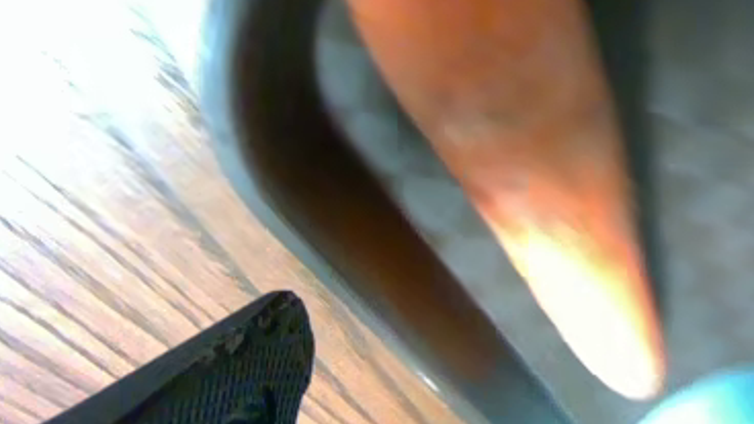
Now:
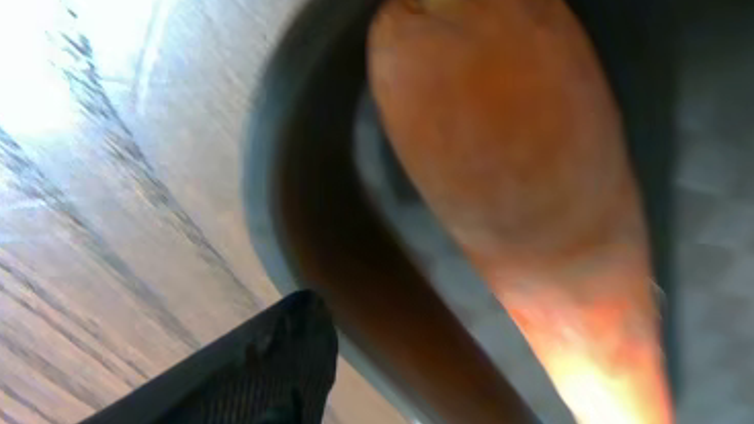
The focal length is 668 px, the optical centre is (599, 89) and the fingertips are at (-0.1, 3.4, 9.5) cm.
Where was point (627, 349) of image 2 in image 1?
[613, 239]
